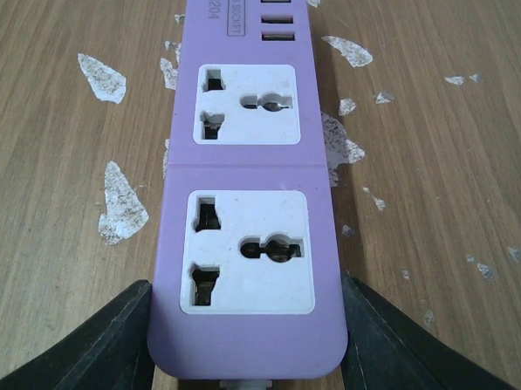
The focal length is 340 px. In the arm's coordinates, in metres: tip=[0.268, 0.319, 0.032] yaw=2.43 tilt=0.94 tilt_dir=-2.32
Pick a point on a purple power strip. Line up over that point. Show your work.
Purple power strip: pixel (215, 345)
Spot straight below the gripper: (247, 299)
Offset right in the picture ≈ -0.008 m
Offset up in the picture ≈ -0.012 m
Picture right, in the arm's axes = (cos(yaw), sin(yaw)) = (cos(2.43), sin(2.43)) = (-0.757, 0.653)
Picture up, in the arm's axes = (-sin(yaw), cos(yaw)) = (-0.653, -0.757)
Move = offset right × picture right + offset up × picture up = -0.008 × (-0.757, 0.653) + (-0.012) × (-0.653, -0.757) = (0.014, 0.004) m
Goal = tip + move = (0.268, 0.319) + (0.014, 0.004) = (0.282, 0.323) m
Distance to move = √(0.014² + 0.004²) = 0.015 m
Already lined up (within 0.02 m)? 0.015 < 0.02, so yes
